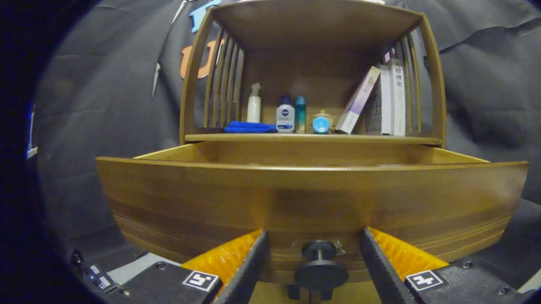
how far away is the white spray bottle at (253, 104) from the folded blue cloth at (250, 127)
approximately 5.9in
Depth to the folded blue cloth at (250, 127), please.
approximately 22.5in
What is the depth value of the white spray bottle at (253, 104)?
approximately 26.5in
Is the separation between the dark blue cap at (285, 100) and the camera under 40in? Write 1 for yes and 0 for no.
1
I'd like to know how much farther the spot at (356, 47) is than the wooden drawer at (312, 201) from where the camera is.
approximately 17.4in
Is the gap between the camera and the spot at (462, 128) smaller than 12in? Write 1 for yes and 0 for no.
0
